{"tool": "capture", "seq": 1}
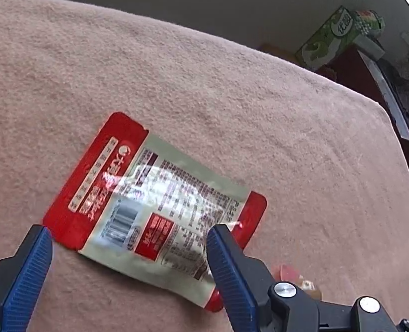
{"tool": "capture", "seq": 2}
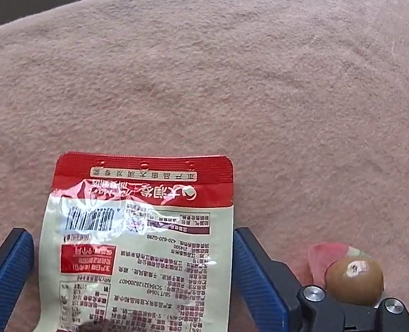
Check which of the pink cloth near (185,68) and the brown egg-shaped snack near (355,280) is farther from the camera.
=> the pink cloth
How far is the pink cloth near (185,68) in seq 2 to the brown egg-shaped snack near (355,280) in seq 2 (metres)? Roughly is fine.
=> 0.13 m
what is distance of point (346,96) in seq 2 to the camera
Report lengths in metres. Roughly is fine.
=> 0.16 m
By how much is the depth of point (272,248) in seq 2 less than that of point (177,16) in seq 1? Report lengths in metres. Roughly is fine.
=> 0.58 m
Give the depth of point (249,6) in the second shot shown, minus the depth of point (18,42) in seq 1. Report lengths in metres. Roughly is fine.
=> 0.04 m
